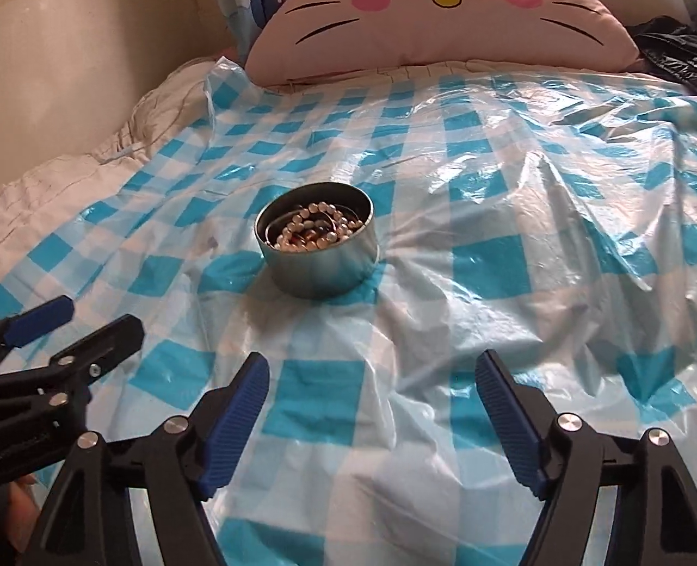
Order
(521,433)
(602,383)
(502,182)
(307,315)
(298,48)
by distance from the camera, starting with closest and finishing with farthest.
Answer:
(521,433) → (602,383) → (307,315) → (502,182) → (298,48)

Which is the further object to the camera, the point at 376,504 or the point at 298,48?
the point at 298,48

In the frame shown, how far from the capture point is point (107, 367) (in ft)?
0.362

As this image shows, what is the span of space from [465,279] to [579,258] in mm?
88

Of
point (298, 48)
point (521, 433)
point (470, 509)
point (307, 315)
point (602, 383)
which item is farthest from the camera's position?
point (298, 48)

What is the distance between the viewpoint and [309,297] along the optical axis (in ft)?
0.861

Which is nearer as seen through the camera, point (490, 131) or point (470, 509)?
point (470, 509)

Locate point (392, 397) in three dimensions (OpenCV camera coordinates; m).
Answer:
(0.024, 0.066, 0.183)

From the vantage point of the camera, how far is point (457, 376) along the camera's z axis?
186mm

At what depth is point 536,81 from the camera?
0.539 meters

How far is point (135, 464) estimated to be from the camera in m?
0.064

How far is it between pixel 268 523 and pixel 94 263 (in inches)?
14.95

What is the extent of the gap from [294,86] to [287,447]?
91.5 centimetres

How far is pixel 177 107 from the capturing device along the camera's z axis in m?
0.652

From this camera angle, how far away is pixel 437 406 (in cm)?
17.5

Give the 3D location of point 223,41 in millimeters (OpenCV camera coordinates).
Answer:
(-490, -900, 955)

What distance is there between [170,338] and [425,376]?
200 mm

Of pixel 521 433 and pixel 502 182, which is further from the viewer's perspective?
pixel 502 182

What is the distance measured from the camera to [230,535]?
0.121m

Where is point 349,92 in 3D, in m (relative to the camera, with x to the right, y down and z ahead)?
(-0.004, -0.458, 0.714)

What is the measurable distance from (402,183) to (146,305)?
29.4 cm

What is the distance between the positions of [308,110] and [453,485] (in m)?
0.741

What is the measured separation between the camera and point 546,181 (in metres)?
0.257
